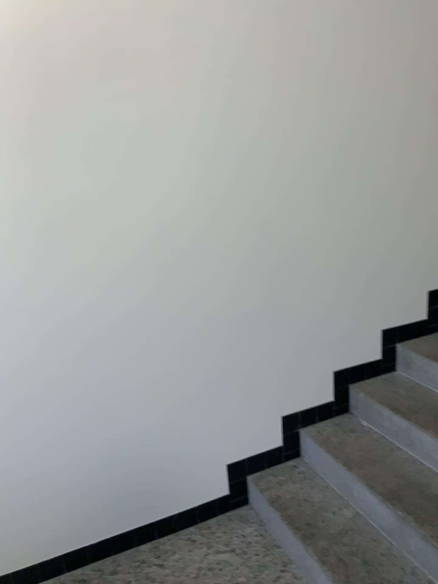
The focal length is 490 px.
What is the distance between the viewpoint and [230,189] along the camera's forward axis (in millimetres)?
1947

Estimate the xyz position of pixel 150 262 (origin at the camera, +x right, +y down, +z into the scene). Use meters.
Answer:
(-0.26, -0.09, 1.87)

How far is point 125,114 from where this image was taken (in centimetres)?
172

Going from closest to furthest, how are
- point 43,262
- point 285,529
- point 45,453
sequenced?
point 43,262
point 45,453
point 285,529

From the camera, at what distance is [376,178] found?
7.35ft

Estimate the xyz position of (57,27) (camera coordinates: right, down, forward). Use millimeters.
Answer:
(-521, -836, 1571)

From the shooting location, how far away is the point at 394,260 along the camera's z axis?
2.39 metres

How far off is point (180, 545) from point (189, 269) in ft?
3.90

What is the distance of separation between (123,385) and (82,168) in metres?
0.85

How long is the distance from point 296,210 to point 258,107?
46 cm

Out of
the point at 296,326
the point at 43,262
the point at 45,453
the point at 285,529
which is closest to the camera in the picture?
the point at 43,262

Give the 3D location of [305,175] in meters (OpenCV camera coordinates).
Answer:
(0.38, -0.47, 2.08)

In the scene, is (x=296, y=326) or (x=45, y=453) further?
(x=296, y=326)

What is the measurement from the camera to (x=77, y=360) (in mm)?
1834

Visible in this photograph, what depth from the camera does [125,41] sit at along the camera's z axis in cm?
166

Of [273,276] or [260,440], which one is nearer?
[273,276]

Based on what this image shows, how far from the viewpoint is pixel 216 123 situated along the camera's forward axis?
1.86m

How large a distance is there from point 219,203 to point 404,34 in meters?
1.14

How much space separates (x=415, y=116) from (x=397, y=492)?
64.8 inches

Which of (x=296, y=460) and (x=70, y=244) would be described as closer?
(x=70, y=244)

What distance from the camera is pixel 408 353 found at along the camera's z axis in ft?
7.99

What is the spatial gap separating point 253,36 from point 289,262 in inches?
35.9

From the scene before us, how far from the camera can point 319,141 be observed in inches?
81.6
